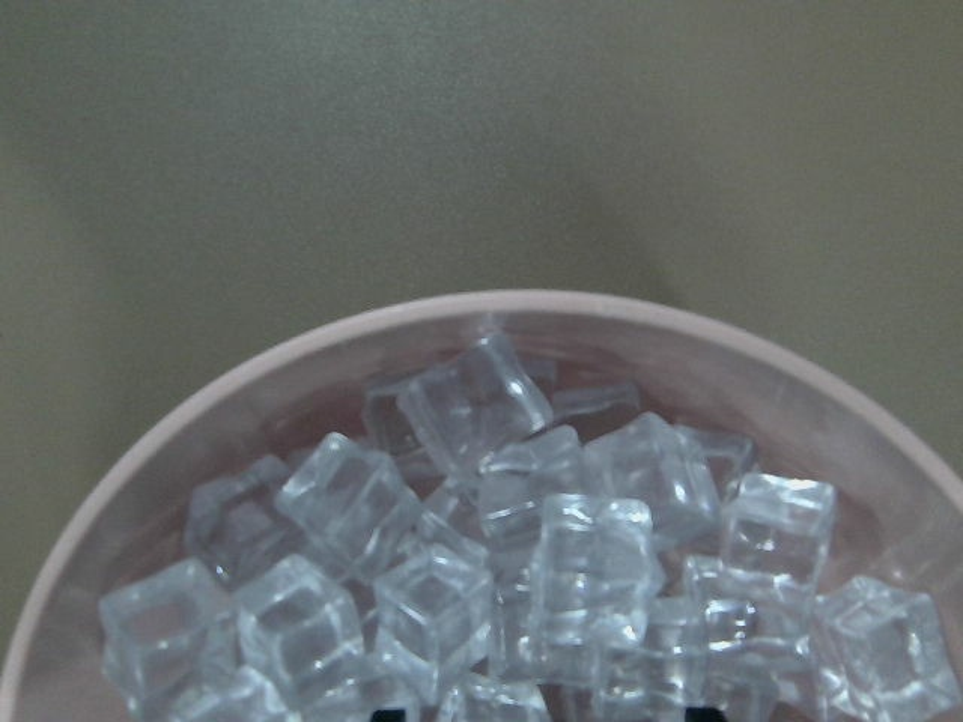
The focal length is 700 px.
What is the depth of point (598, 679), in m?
0.148
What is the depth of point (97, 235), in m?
0.221
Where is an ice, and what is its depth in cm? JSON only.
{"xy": [453, 397], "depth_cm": 16.3}
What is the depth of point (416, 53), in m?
0.212
